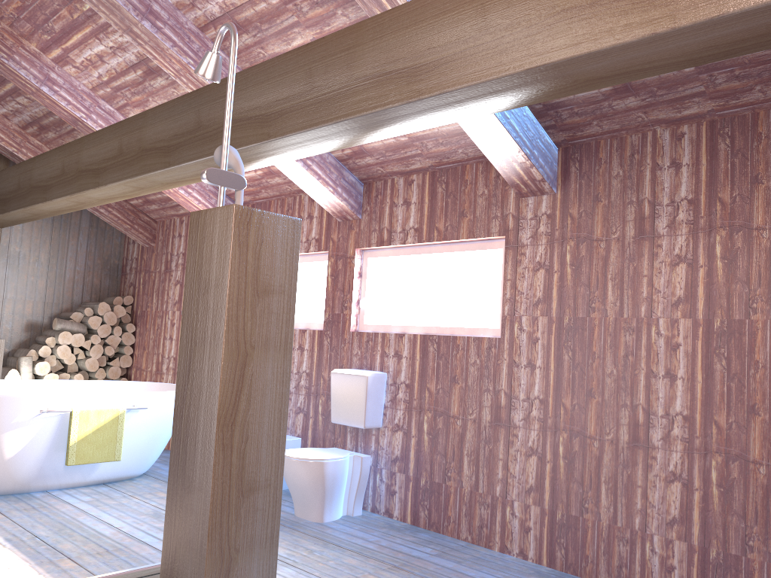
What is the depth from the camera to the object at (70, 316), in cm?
676.4
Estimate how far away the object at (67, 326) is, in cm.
656.2
